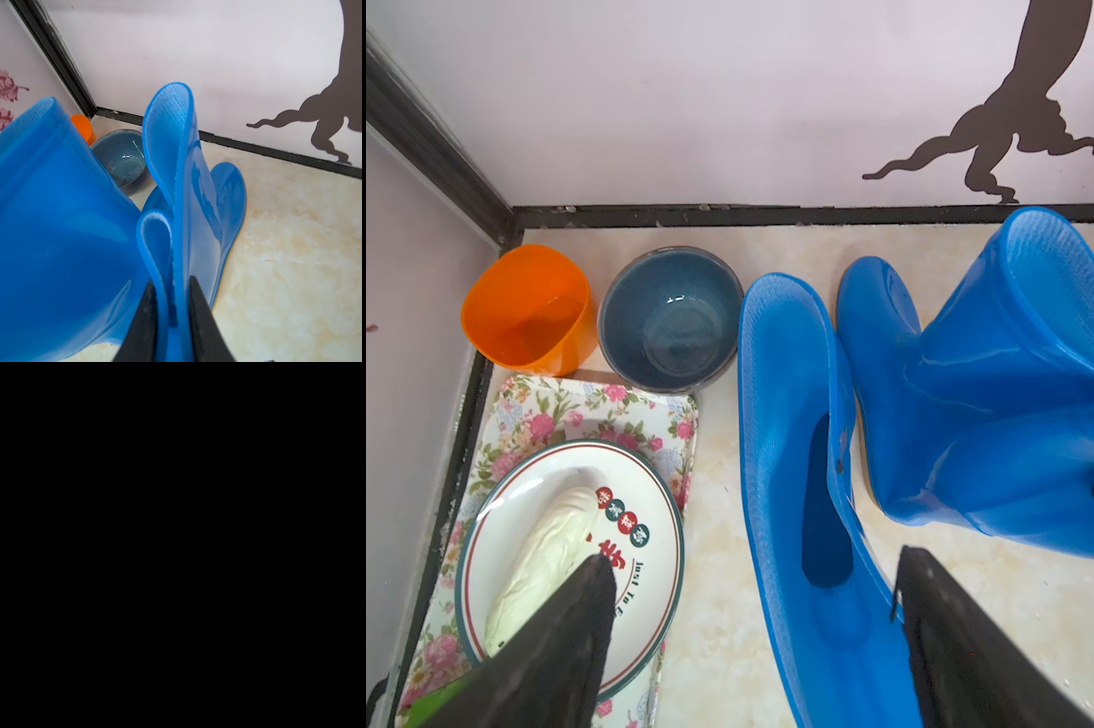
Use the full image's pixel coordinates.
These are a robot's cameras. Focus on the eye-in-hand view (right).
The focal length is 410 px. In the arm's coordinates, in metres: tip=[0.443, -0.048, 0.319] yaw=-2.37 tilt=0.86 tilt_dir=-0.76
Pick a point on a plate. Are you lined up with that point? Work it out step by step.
Plate: pixel (660, 568)
Going straight down, the gripper lands at: (766, 539)
Gap right in the image ≈ -0.094 m
Gap up in the image ≈ -0.020 m
Image right, in the arm's axes = (cos(yaw), sin(yaw)) = (cos(-2.37), sin(-2.37)) = (-0.717, -0.697)
Image up, in the arm's axes = (-sin(yaw), cos(yaw)) = (0.697, -0.717)
Move = gap right * image right + gap up * image up = -0.094 * (-0.717, -0.697) + (-0.020) * (0.697, -0.717) = (0.053, 0.080) m
Goal = tip + move = (0.443, -0.048) + (0.053, 0.080) = (0.496, 0.032) m
Distance to move = sqrt(0.053^2 + 0.080^2) = 0.096 m
Lined up (within 0.02 m)? 0.096 >= 0.02, so no
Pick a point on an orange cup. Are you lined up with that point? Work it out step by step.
Orange cup: pixel (529, 310)
Going straight down, the gripper lands at: (766, 539)
Gap right in the image ≈ -0.244 m
Gap up in the image ≈ 0.209 m
Image right, in the arm's axes = (cos(yaw), sin(yaw)) = (cos(-2.37), sin(-2.37)) = (-0.717, -0.697)
Image up, in the arm's axes = (-sin(yaw), cos(yaw)) = (0.697, -0.717)
Move = gap right * image right + gap up * image up = -0.244 * (-0.717, -0.697) + 0.209 * (0.697, -0.717) = (0.321, 0.020) m
Goal = tip + move = (0.443, -0.048) + (0.321, 0.020) = (0.764, -0.028) m
Distance to move = sqrt(0.321^2 + 0.020^2) = 0.322 m
Lined up (within 0.02 m)? 0.322 >= 0.02, so no
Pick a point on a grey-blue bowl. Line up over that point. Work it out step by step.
Grey-blue bowl: pixel (671, 317)
Going straight down, the gripper lands at: (766, 539)
Gap right in the image ≈ -0.095 m
Gap up in the image ≈ 0.202 m
Image right, in the arm's axes = (cos(yaw), sin(yaw)) = (cos(-2.37), sin(-2.37)) = (-0.717, -0.697)
Image up, in the arm's axes = (-sin(yaw), cos(yaw)) = (0.697, -0.717)
Move = gap right * image right + gap up * image up = -0.095 * (-0.717, -0.697) + 0.202 * (0.697, -0.717) = (0.209, -0.079) m
Goal = tip + move = (0.443, -0.048) + (0.209, -0.079) = (0.652, -0.127) m
Distance to move = sqrt(0.209^2 + (-0.079)^2) = 0.223 m
Lined up before the move (within 0.02 m)? 0.223 >= 0.02, so no
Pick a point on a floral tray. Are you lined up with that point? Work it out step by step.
Floral tray: pixel (574, 403)
Going straight down, the gripper lands at: (766, 539)
Gap right in the image ≈ -0.194 m
Gap up in the image ≈ 0.120 m
Image right, in the arm's axes = (cos(yaw), sin(yaw)) = (cos(-2.37), sin(-2.37)) = (-0.717, -0.697)
Image up, in the arm's axes = (-sin(yaw), cos(yaw)) = (0.697, -0.717)
Move = gap right * image right + gap up * image up = -0.194 * (-0.717, -0.697) + 0.120 * (0.697, -0.717) = (0.223, 0.049) m
Goal = tip + move = (0.443, -0.048) + (0.223, 0.049) = (0.666, 0.001) m
Distance to move = sqrt(0.223^2 + 0.049^2) = 0.228 m
Lined up (within 0.02 m)? 0.228 >= 0.02, so no
